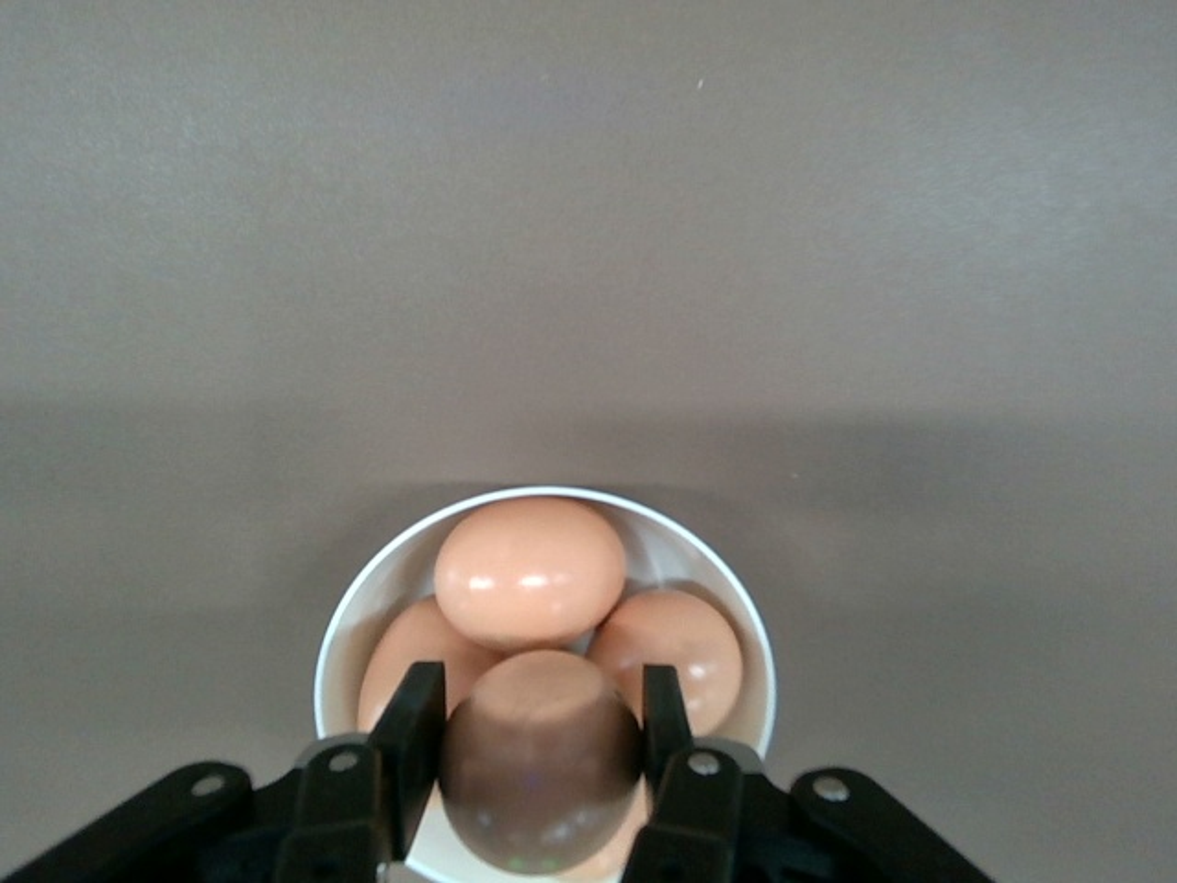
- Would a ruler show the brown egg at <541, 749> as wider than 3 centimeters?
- Yes.
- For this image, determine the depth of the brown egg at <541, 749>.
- 13.7 centimeters or so.
